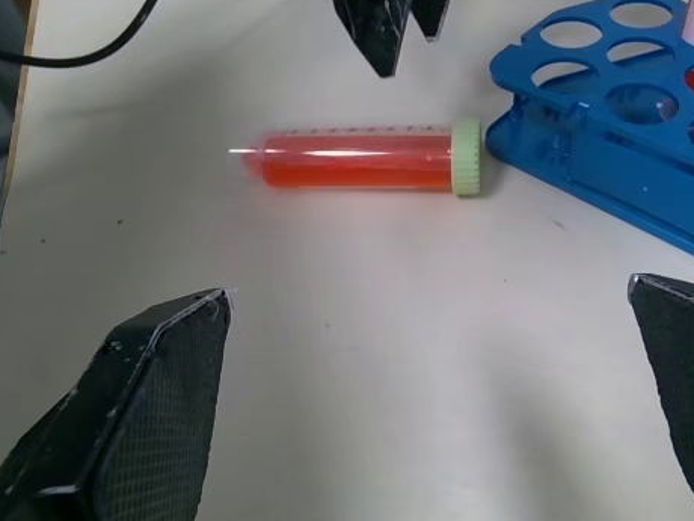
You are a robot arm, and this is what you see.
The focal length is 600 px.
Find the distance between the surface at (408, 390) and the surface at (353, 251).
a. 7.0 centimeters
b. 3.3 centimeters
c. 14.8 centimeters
a.

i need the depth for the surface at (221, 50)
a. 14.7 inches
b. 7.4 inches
a.

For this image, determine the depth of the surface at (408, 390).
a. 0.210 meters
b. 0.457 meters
a.

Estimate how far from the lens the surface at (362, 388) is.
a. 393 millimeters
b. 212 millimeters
b.

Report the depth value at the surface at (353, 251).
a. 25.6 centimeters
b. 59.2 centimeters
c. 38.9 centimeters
a.

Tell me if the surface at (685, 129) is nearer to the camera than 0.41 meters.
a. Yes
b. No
a.

